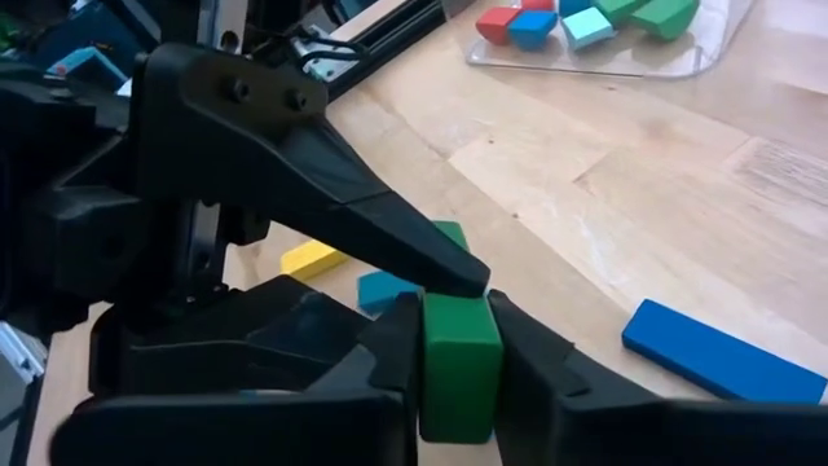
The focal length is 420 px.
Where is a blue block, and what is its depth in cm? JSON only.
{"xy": [531, 27], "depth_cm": 38.5}
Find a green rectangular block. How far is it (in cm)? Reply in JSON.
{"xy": [463, 344], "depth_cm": 7.7}
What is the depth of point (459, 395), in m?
0.080
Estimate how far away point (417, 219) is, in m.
0.103
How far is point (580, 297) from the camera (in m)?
0.240
